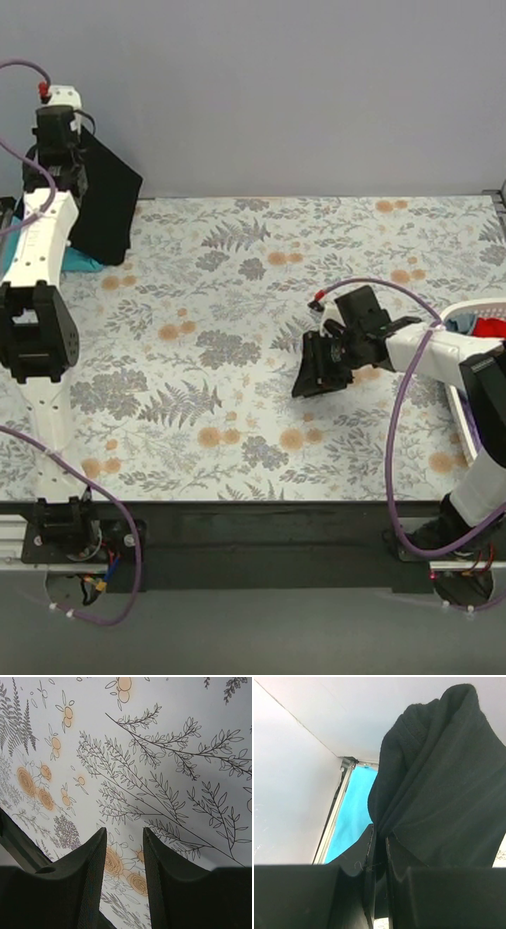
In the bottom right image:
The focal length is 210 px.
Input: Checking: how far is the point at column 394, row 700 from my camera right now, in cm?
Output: Maybe 22.8 cm.
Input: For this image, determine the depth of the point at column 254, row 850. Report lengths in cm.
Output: Maybe 32.1 cm.
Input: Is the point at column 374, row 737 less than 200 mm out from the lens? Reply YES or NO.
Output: NO
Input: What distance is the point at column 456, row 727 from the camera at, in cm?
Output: 12.1 cm or so.
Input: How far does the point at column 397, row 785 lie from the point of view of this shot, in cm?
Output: Roughly 12.9 cm from the viewpoint.
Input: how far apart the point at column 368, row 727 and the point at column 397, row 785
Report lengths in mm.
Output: roughly 205 mm
